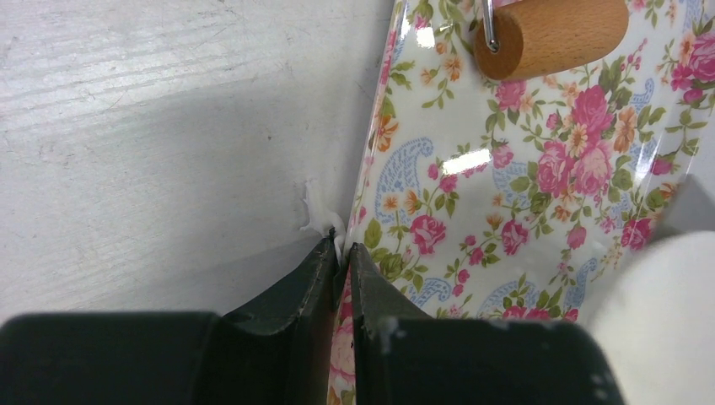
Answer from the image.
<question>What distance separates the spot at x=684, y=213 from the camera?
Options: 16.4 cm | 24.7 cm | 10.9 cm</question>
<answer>24.7 cm</answer>
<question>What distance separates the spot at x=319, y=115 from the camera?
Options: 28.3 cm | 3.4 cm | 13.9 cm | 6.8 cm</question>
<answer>13.9 cm</answer>
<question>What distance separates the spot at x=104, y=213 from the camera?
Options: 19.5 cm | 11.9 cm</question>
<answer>11.9 cm</answer>
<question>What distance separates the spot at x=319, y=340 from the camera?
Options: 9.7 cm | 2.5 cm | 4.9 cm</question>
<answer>9.7 cm</answer>
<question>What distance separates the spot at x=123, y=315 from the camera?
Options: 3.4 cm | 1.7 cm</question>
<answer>3.4 cm</answer>
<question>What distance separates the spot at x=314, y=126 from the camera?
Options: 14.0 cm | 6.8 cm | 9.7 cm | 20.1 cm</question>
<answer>14.0 cm</answer>
